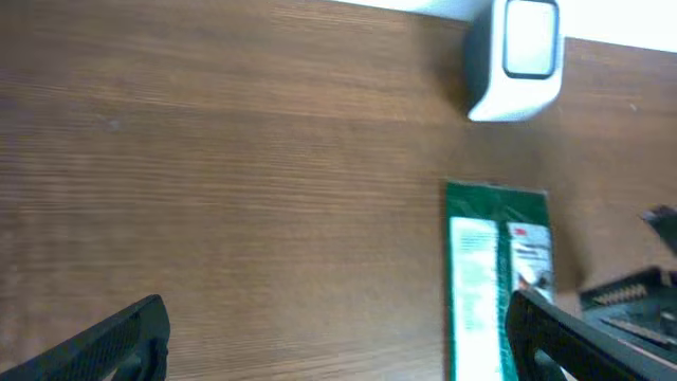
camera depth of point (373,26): 16.2 inches.
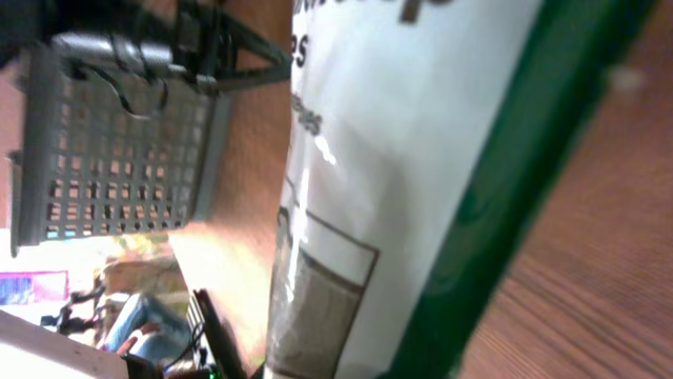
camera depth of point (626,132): 6.6 inches.
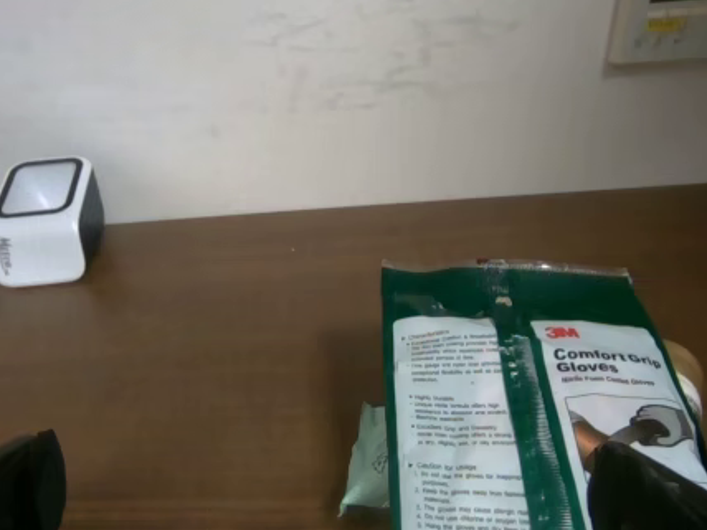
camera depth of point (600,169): 25.1 inches.
